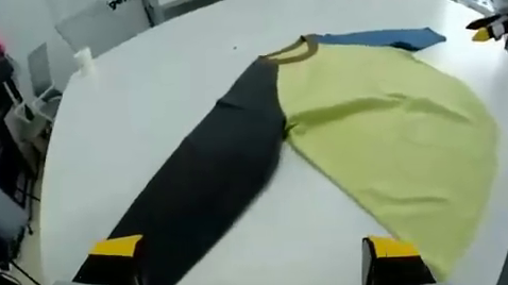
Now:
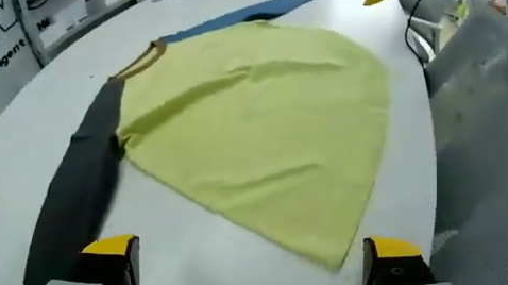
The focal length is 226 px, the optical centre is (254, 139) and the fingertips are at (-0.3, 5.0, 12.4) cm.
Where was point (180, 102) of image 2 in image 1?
[346, 109]
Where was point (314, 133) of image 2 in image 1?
[448, 174]
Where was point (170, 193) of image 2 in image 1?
[333, 187]
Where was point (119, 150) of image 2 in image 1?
[284, 133]
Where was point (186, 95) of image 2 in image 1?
[352, 104]
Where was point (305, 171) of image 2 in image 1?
[439, 203]
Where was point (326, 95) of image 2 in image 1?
[459, 144]
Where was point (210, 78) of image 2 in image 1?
[372, 95]
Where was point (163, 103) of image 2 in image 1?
[332, 105]
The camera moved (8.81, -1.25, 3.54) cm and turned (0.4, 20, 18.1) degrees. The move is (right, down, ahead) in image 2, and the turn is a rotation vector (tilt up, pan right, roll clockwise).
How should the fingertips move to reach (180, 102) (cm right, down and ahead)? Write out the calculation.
Same point in image 1: (346, 109)
Lens distortion: too large to triangulate
Depth ≈ 24.9 cm
Right of the camera ≈ -8.6 cm
Down from the camera ≈ -4.3 cm
Offset = (right, down, depth) - fingertips = (-8.6, -4.3, 24.9) - (-0.3, 5.0, 12.4) = (-8.3, -9.3, 12.5) cm
Would closing now pinch that exact spot? no
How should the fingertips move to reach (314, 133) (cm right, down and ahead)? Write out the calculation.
Same point in image 1: (448, 174)
Lens distortion: too large to triangulate
Depth ≈ 20.9 cm
Right of the camera ≈ 5.7 cm
Down from the camera ≈ -0.6 cm
Offset = (right, down, depth) - fingertips = (5.7, -0.6, 20.9) - (-0.3, 5.0, 12.4) = (6.0, -5.6, 8.5) cm
Would closing now pinch that exact spot? no
